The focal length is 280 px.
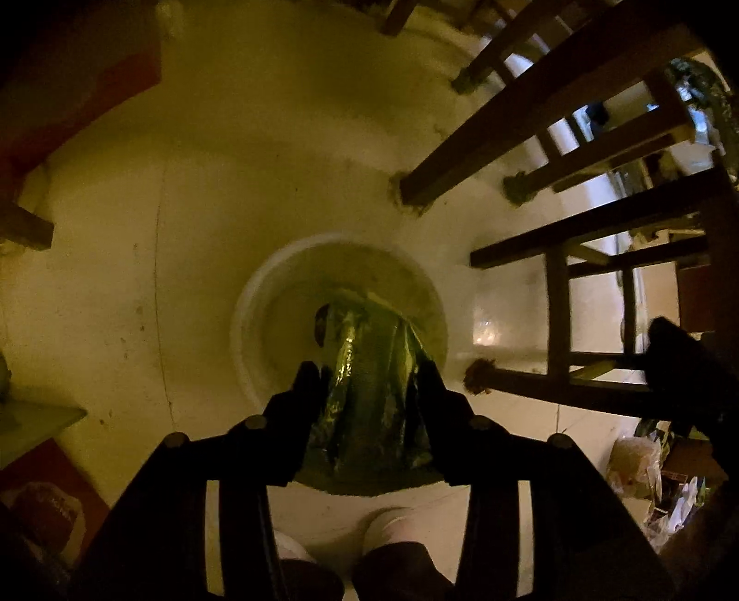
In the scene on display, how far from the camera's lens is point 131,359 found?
11.29 inches

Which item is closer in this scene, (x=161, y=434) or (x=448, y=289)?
(x=161, y=434)

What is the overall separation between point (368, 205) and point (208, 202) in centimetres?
24.0

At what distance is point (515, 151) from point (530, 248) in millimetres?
378

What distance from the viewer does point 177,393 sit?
1.010ft

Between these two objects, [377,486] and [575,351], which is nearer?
[377,486]

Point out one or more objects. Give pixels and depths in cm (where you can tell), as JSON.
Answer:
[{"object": "white round bin", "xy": [245, 333]}, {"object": "floor", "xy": [162, 231], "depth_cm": 31.6}, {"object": "crinkled green foil wrapper", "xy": [370, 398], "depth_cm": 10.1}]

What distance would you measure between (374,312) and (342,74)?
549 mm

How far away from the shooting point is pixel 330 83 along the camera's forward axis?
1.379 feet

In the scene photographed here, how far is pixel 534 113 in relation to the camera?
0.19m

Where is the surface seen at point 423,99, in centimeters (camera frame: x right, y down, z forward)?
(11.3, -42.1, 48.8)

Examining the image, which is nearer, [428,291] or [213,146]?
[428,291]

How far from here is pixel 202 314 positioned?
1.084ft

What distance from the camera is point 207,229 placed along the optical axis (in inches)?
13.37

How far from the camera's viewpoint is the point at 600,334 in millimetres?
637

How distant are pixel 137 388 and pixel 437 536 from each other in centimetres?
60.5

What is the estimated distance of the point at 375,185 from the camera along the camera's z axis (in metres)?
0.43

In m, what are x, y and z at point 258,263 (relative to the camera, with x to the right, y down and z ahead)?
(-0.150, -0.047, 0.361)
